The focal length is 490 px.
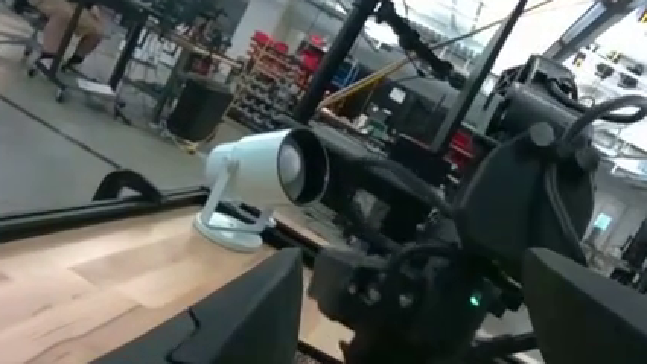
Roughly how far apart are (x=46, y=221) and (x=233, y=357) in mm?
506

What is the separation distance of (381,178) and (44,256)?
726mm

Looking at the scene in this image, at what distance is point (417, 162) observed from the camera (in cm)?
125.2

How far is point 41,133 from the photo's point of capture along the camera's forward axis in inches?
125.91

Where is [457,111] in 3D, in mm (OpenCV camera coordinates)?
(319, -166, 1143)

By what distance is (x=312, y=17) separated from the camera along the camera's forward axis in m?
4.704

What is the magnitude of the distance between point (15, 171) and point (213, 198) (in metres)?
2.322

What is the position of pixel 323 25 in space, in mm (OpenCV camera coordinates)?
(12, -1487, 4696)

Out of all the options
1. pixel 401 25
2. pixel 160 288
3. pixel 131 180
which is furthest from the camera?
pixel 401 25

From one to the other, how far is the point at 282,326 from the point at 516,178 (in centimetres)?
17.8

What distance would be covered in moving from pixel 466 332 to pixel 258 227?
549 mm

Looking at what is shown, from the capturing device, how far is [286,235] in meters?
0.819

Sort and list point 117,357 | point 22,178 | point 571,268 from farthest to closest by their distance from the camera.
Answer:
1. point 22,178
2. point 571,268
3. point 117,357

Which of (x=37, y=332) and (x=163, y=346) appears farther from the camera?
(x=37, y=332)

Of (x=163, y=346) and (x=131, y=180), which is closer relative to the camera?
(x=163, y=346)

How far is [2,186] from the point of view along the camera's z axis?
2382 millimetres

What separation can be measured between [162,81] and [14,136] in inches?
56.84

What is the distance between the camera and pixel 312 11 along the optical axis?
4.702 m

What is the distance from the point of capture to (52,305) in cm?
41.3

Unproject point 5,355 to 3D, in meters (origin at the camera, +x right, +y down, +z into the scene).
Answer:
(-0.208, 0.114, 0.343)

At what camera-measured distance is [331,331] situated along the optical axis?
599 mm

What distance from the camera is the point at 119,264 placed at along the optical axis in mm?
516

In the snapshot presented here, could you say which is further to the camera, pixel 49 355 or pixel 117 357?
pixel 49 355
